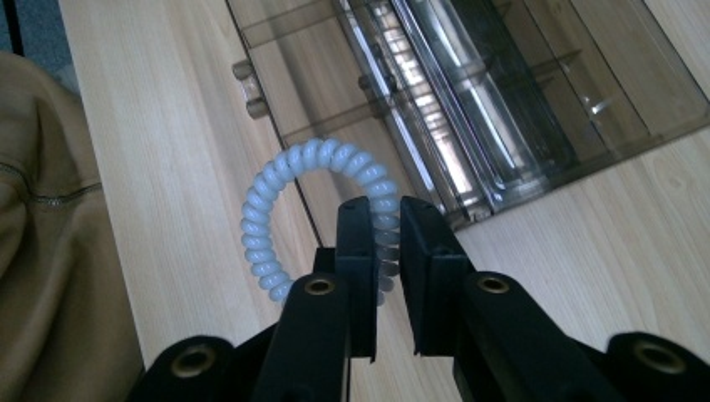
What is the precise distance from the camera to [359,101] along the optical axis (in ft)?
0.97

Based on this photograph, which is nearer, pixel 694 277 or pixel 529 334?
pixel 529 334

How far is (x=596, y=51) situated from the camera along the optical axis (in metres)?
0.27

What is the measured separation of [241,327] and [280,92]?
0.18 m

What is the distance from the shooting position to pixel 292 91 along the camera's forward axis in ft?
0.97

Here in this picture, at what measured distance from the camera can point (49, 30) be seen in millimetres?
957

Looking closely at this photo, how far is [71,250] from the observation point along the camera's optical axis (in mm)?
272

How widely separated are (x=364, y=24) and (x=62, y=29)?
3.451 feet

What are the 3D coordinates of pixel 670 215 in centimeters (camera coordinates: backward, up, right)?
(-28.1, -1.1, 24.6)

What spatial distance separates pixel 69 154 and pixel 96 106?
5.7 cm

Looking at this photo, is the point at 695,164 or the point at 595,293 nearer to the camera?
the point at 595,293

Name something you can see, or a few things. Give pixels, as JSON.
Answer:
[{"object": "hair tie", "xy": [288, 196]}]

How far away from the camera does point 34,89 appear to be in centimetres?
31.9

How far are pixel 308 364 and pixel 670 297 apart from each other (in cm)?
32.7

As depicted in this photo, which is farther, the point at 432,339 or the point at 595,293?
the point at 595,293

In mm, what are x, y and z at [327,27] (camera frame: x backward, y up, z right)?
(-309, 148, -23)

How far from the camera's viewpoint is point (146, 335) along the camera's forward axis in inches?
9.93

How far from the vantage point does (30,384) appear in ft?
0.79
